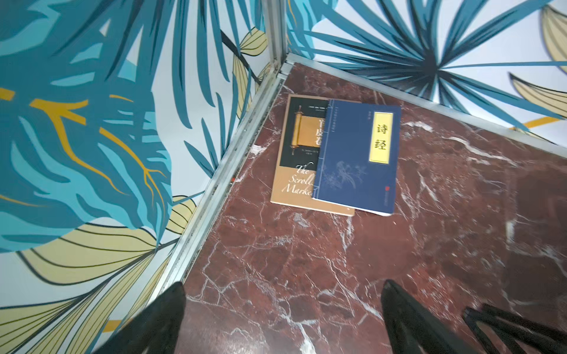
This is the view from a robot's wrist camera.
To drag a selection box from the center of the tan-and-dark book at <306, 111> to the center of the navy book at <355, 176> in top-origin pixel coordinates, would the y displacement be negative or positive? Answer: positive
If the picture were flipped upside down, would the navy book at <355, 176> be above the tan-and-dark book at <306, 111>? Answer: yes
